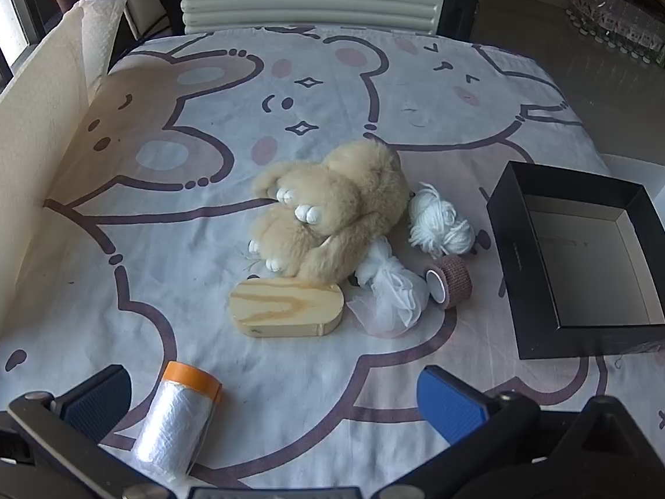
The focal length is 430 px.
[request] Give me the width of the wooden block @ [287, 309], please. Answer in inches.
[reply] Maybe 1.9 inches.
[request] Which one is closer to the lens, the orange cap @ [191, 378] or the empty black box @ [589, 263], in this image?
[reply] The orange cap, I think.
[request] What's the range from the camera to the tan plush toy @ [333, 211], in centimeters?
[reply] Estimated at 34.1 centimeters.
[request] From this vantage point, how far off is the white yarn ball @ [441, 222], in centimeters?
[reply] Looks like 35.9 centimeters.
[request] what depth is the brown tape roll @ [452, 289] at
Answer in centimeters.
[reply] Close to 33.5 centimeters.
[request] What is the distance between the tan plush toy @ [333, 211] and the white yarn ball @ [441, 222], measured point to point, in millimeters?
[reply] My estimate is 101 millimeters.
